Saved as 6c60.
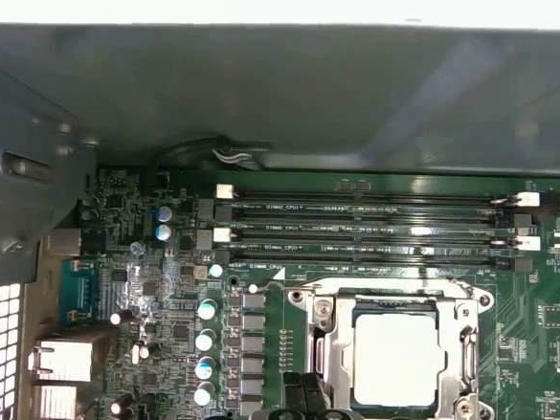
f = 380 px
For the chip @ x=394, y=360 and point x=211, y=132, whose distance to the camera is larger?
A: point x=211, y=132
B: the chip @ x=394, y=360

B

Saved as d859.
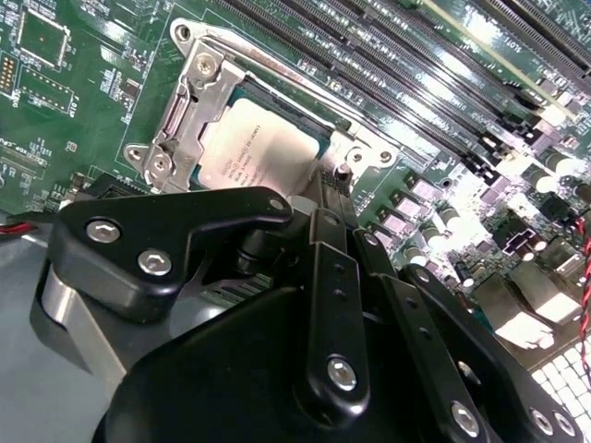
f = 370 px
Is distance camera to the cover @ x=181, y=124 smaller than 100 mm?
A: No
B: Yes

A

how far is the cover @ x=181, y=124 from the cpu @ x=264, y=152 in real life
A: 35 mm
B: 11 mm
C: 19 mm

A

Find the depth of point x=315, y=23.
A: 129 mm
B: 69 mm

A

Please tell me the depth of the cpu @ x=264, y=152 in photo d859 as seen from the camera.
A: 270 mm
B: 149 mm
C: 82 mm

B

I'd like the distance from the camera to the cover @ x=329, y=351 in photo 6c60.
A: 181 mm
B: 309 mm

A

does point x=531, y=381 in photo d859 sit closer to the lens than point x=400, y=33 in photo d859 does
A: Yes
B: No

A

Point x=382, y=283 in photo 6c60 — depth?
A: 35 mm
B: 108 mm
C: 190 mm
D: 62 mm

C

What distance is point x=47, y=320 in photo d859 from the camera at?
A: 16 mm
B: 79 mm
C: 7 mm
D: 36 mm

B

